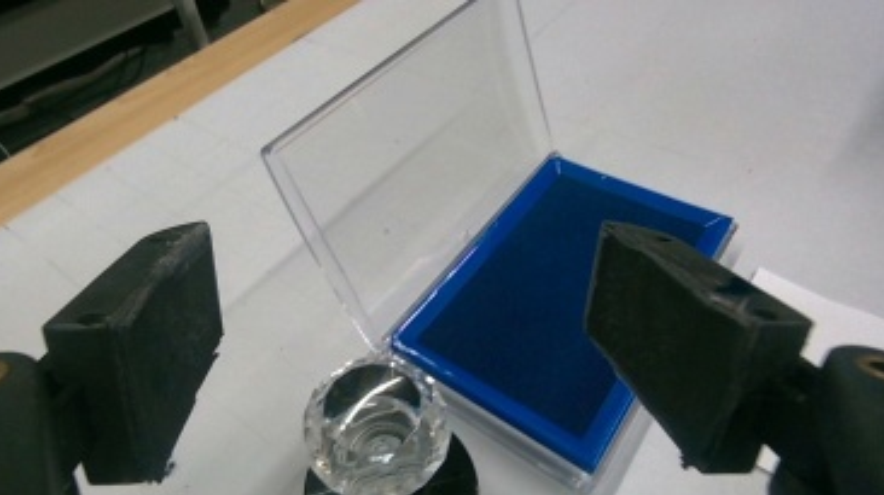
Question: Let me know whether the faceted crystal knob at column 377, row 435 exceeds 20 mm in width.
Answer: Yes

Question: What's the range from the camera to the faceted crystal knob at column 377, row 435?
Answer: 119 mm

